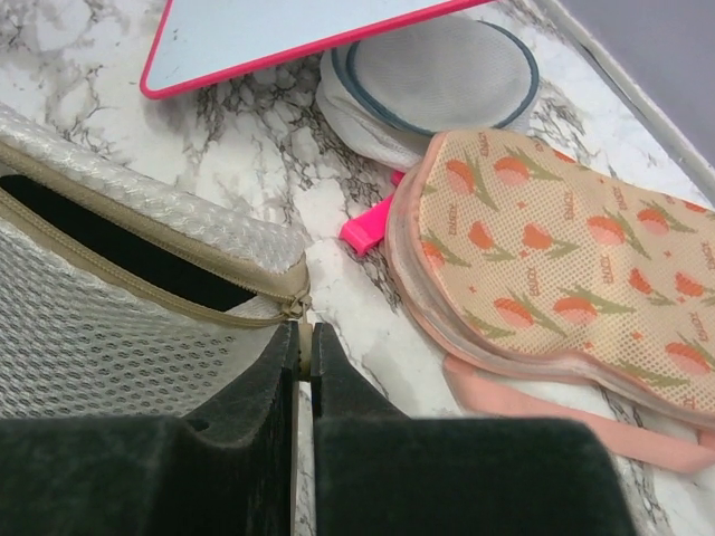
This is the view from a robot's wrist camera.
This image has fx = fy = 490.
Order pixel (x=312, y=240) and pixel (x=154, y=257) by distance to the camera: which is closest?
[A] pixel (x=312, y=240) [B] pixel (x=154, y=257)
[B]
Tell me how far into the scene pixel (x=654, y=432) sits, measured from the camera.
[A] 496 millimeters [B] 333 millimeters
[B]
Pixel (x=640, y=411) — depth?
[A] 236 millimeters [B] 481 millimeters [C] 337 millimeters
[C]
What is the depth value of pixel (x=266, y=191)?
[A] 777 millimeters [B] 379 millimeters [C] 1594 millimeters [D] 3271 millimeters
[B]
